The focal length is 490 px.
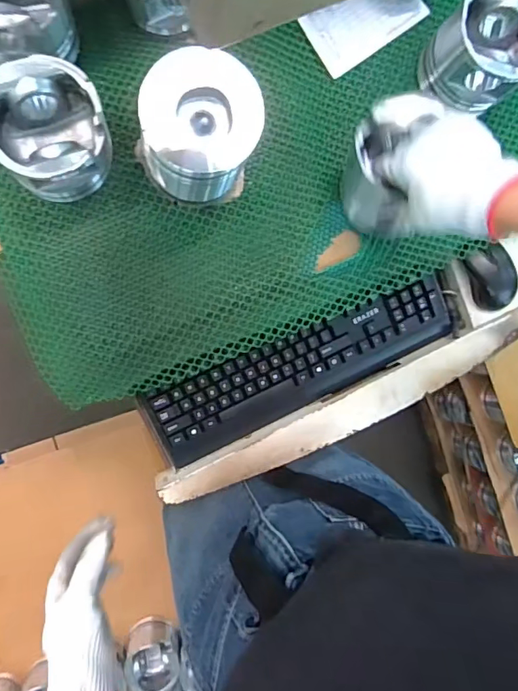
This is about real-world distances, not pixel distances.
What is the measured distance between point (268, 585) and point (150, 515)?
2.582 ft

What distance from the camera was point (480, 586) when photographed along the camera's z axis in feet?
0.806

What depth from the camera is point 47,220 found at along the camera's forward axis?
1.738 ft

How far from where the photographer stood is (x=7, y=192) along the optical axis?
0.523 meters

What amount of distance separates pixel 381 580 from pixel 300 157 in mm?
462

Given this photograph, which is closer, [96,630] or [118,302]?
[96,630]

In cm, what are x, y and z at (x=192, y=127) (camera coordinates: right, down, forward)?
(-6.4, -20.3, 45.3)

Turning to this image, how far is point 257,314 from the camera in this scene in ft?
1.898

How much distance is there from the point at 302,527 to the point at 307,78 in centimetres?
51.1

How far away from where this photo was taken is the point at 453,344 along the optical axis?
28.63 inches

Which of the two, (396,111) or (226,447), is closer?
(396,111)

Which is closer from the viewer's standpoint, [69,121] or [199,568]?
[69,121]

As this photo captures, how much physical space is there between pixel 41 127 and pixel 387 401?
0.552 metres

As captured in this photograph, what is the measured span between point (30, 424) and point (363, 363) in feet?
4.458

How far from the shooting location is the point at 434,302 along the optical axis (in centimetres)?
71.8

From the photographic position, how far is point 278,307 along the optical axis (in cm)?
58.4

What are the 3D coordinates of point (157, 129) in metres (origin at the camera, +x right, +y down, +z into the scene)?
(-0.095, -0.199, 0.445)

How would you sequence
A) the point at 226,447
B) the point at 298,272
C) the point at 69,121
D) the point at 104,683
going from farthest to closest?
1. the point at 226,447
2. the point at 298,272
3. the point at 69,121
4. the point at 104,683

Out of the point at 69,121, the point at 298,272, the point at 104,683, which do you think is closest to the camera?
the point at 104,683

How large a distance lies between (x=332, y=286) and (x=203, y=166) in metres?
0.217

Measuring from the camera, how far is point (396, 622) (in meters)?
0.250

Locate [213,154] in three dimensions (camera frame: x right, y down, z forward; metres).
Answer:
(-0.045, -0.182, 0.465)

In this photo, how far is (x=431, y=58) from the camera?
589 millimetres
